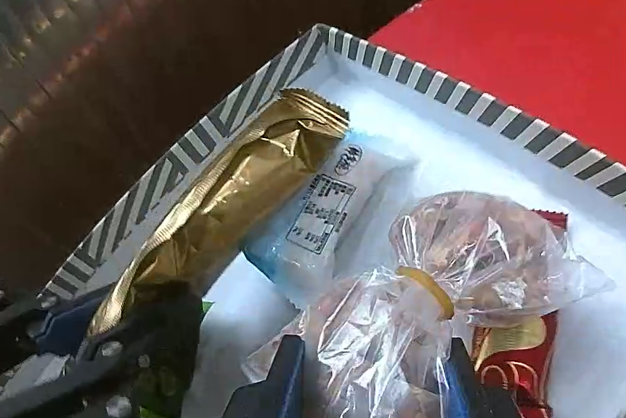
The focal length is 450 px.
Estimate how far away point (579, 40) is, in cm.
22.5
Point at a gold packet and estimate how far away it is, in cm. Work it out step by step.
Position in the image: (293, 135)
Edge pixels: (184, 192), (239, 244)
Apparent span = √((239 - 184)² + (244 - 192)²) = 76 px
Real span ≈ 2.8 cm
Depth = focal length · real span / apparent span = 450 · 2.8 / 76 = 16.6 cm
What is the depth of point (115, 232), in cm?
20.9
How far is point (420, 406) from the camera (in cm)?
10.1
